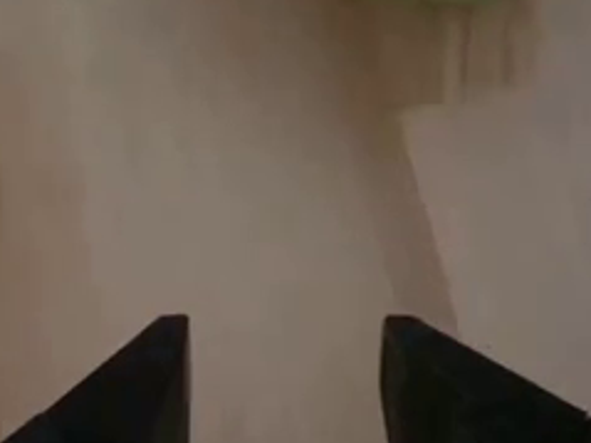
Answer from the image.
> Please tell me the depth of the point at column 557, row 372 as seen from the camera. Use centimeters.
About 21.4 centimeters from the camera.
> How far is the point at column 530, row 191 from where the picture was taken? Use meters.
0.227 meters or so.
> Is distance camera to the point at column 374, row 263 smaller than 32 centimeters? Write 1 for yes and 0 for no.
1
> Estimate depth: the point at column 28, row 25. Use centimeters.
Depth: 24.8 centimeters.
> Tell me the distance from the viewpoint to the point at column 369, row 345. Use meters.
The depth is 0.218 meters.
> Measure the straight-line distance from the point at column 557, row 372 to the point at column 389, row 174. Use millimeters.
The distance is about 69 millimeters.
